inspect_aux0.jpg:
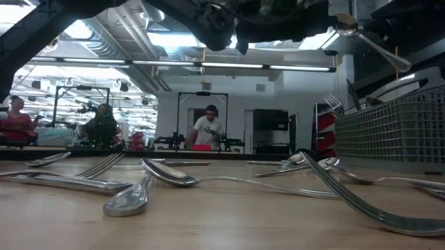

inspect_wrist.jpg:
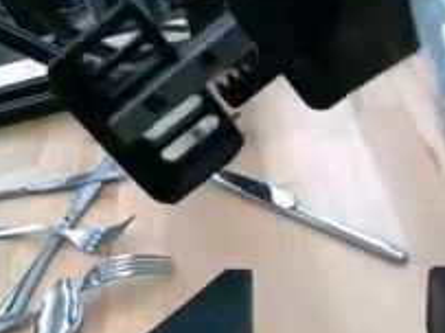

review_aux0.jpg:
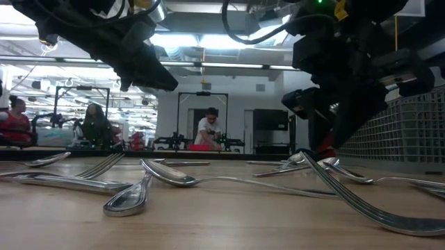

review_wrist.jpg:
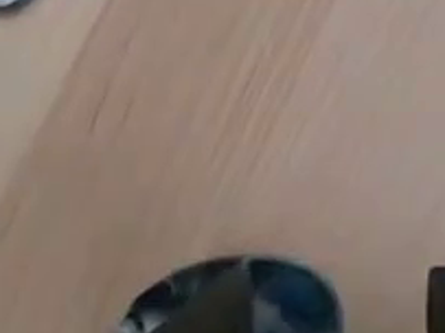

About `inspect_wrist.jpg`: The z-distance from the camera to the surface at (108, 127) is 21.0 cm.
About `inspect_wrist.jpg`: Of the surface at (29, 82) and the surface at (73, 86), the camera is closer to the surface at (73, 86).
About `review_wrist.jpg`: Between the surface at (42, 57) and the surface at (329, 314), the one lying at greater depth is the surface at (42, 57).
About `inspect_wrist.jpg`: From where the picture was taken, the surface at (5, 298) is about 59.4 cm away.
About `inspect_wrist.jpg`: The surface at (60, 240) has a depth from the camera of 64.3 cm.
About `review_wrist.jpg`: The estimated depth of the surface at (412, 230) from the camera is 14.2 cm.
